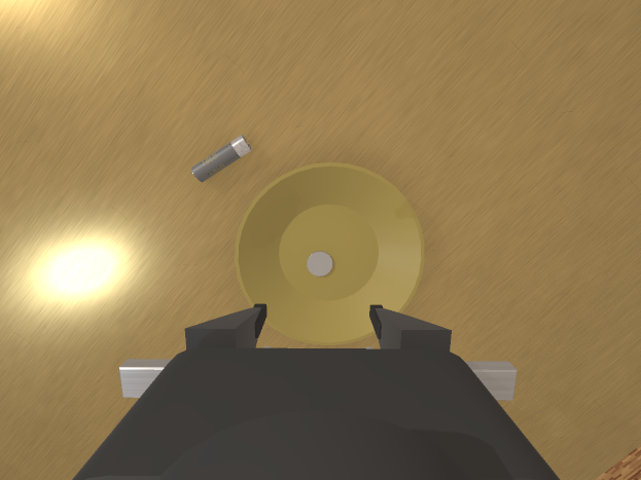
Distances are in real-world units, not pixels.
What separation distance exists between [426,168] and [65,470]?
0.476 meters

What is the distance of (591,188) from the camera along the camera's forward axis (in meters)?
0.276

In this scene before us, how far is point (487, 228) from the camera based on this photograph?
281 mm

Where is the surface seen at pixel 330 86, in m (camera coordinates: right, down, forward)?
(0.008, -0.124, 0.251)

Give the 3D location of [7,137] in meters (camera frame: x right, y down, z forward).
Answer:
(-0.256, -0.085, 0.252)

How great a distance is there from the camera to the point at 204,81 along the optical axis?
24.8 centimetres

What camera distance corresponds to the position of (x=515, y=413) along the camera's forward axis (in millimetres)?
326

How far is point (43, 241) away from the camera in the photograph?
0.272m

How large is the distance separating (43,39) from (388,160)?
0.286m

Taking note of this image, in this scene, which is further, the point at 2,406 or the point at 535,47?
the point at 2,406

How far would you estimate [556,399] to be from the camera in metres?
0.324

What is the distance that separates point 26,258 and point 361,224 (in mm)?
300

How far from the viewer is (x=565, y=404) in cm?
32.5

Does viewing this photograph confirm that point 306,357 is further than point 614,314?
No

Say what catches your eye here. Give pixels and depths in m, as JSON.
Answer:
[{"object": "battery", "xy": [221, 158], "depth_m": 0.247}, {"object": "plate", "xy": [336, 227], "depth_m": 0.273}, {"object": "coin", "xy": [319, 263], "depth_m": 0.278}]

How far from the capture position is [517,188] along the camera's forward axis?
274 mm

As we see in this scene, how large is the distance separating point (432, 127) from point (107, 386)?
1.280ft
